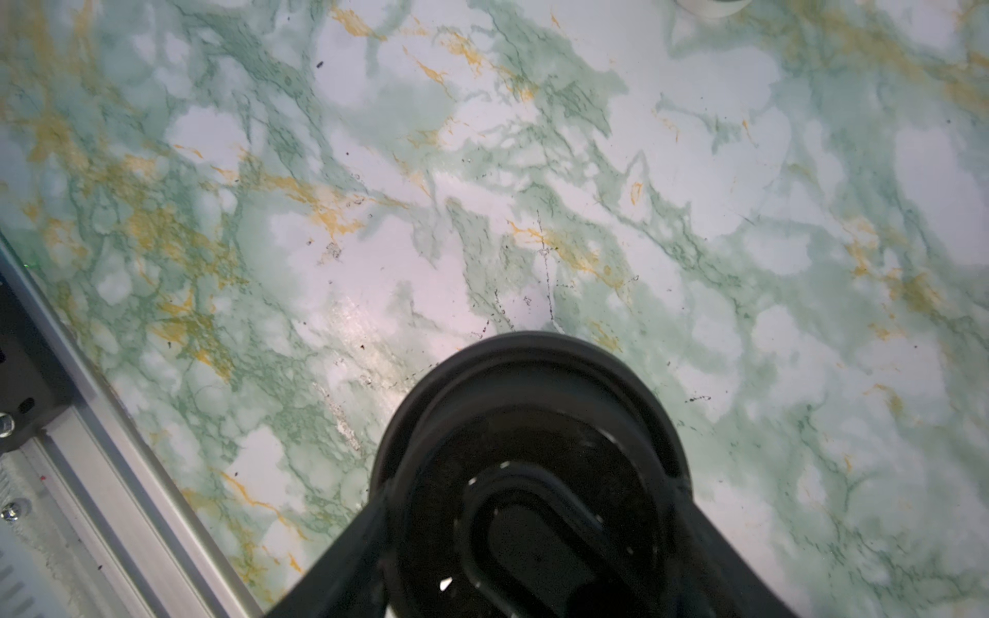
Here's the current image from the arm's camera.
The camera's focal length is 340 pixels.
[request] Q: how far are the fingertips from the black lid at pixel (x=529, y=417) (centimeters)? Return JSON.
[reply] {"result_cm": 3.0}
